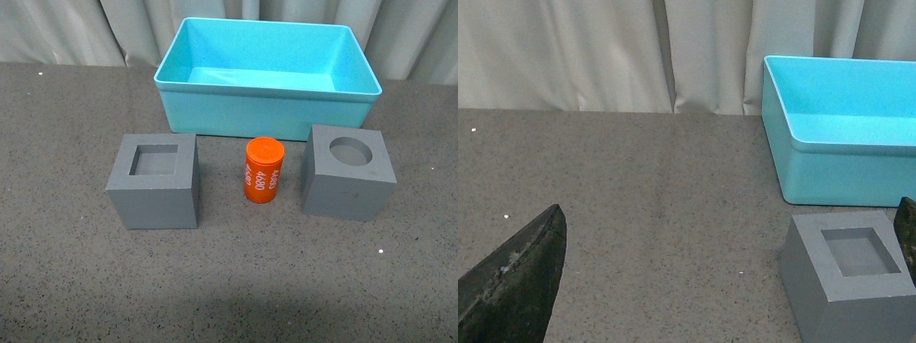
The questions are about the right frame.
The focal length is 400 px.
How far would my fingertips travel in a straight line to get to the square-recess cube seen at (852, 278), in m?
About 0.250 m from the square-recess cube seen at (852, 278).
